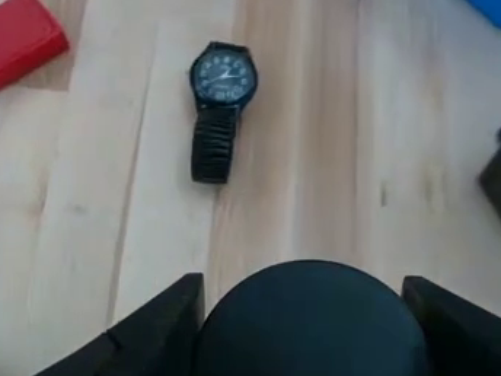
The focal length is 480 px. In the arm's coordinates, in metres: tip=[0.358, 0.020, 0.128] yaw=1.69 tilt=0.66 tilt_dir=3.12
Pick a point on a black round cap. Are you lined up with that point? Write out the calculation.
Black round cap: at (312, 366)
Spot straight below the gripper: (305, 295)
Error right in the image ~ -0.005 m
Error up in the image ~ -0.016 m
Image right, in the arm's axes = (cos(yaw), sin(yaw)) = (cos(1.69), sin(1.69)) = (-0.119, 0.993)
Image up, in the arm's axes = (-sin(yaw), cos(yaw)) = (-0.993, -0.119)
Move = error right * image right + error up * image up = -0.005 * (-0.119, 0.993) + (-0.016) * (-0.993, -0.119) = (0.016, -0.003) m
Target = tip + move = (0.358, 0.020) + (0.016, -0.003) = (0.374, 0.017) m
Length of the move = sqrt(0.016**2 + (-0.003)**2) = 0.016 m
Lined up (within 0.02 m)? 0.016 < 0.02, so yes
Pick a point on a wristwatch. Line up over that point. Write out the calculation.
Wristwatch: at (219, 108)
Spot straight below the gripper: (305, 295)
Error right in the image ~ -0.021 m
Error up in the image ~ 0.112 m
Image right, in the arm's axes = (cos(yaw), sin(yaw)) = (cos(1.69), sin(1.69)) = (-0.119, 0.993)
Image up, in the arm's axes = (-sin(yaw), cos(yaw)) = (-0.993, -0.119)
Move = error right * image right + error up * image up = -0.021 * (-0.119, 0.993) + 0.112 * (-0.993, -0.119) = (-0.109, -0.034) m
Target = tip + move = (0.358, 0.020) + (-0.109, -0.034) = (0.249, -0.014) m
Length of the move = sqrt((-0.109)**2 + (-0.034)**2) = 0.114 m
Already lined up (within 0.02 m)? 0.114 >= 0.02, so no
